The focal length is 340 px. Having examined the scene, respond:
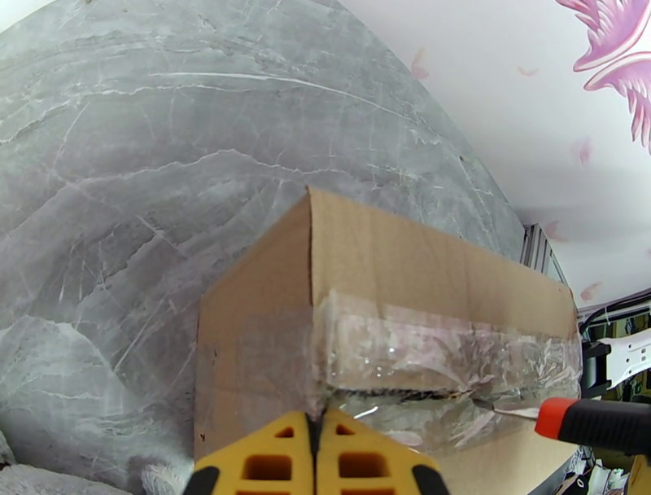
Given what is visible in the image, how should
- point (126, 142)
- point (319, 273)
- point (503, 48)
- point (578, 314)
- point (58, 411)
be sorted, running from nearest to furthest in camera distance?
point (319, 273)
point (58, 411)
point (126, 142)
point (503, 48)
point (578, 314)

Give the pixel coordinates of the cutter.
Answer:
(586, 422)

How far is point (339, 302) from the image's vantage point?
95 millimetres

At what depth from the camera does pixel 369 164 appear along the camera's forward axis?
0.353 metres

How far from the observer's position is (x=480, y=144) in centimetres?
54.5

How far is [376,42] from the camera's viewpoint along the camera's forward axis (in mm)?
440

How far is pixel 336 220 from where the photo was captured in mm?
105

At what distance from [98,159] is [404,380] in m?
0.253

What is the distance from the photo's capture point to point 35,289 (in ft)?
0.559

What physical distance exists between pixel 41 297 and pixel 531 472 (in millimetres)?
334

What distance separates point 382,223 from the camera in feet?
0.374

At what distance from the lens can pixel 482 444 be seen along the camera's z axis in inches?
4.71

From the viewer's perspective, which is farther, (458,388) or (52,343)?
(52,343)

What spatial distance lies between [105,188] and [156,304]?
3.77 inches

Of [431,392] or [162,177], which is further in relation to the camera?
[162,177]

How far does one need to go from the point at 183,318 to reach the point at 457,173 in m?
0.400

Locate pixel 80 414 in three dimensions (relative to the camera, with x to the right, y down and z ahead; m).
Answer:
(-0.160, 0.108, 0.167)

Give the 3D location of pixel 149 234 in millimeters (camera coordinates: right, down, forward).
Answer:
(-121, -15, 225)
